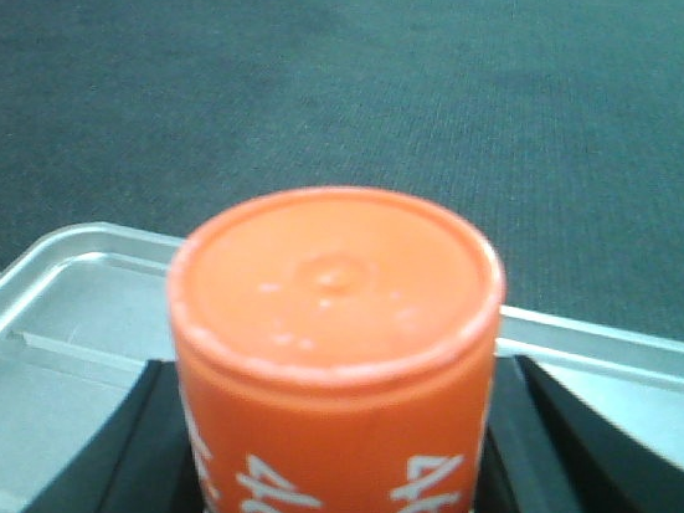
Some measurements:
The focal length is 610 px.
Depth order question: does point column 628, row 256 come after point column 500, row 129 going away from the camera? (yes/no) no
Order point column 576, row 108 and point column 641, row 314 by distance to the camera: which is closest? point column 641, row 314
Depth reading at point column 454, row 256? 3.2 in
